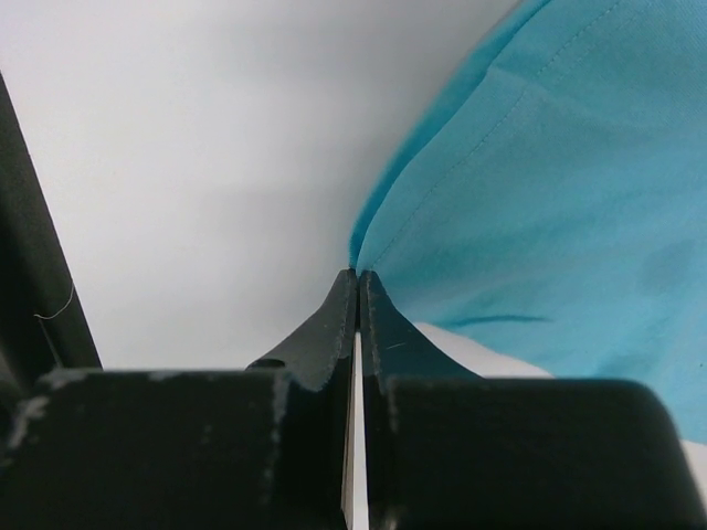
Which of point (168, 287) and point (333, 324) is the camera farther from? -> point (168, 287)
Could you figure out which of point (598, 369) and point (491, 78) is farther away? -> point (598, 369)
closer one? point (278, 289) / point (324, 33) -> point (324, 33)
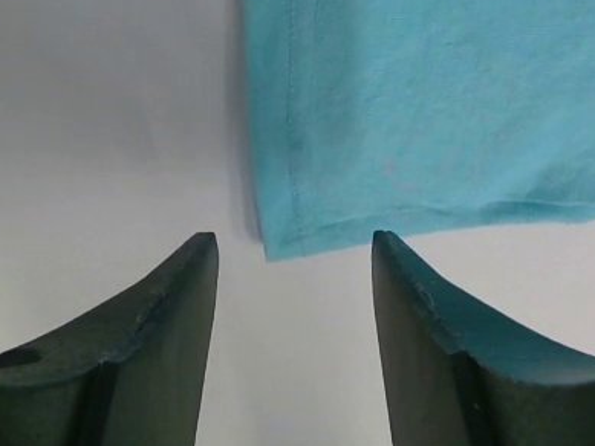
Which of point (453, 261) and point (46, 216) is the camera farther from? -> point (453, 261)
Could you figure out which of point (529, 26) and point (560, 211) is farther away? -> point (560, 211)
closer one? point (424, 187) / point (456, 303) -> point (456, 303)
